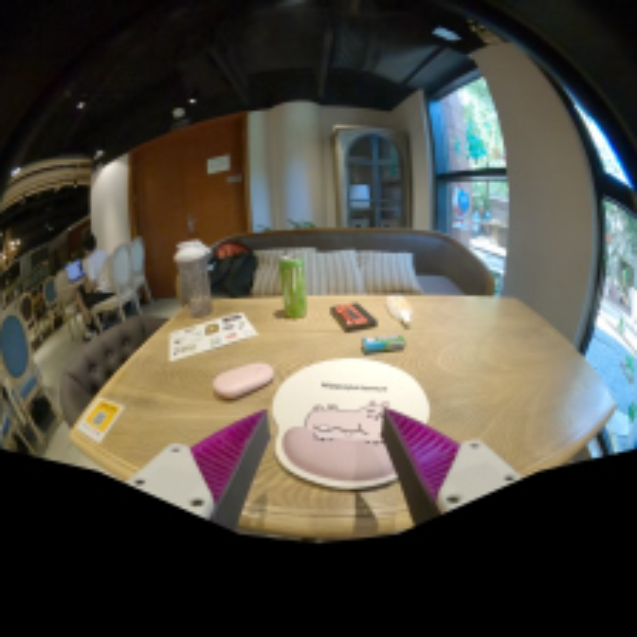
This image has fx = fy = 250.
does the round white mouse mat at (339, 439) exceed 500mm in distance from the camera no
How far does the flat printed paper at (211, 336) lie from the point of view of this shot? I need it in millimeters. about 552mm
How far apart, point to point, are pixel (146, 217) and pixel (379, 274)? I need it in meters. about 3.451m
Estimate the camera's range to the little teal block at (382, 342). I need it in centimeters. about 46.0cm
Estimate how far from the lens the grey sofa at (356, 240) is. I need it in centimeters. about 158.5cm
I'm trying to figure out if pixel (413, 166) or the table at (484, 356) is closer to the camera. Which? the table at (484, 356)
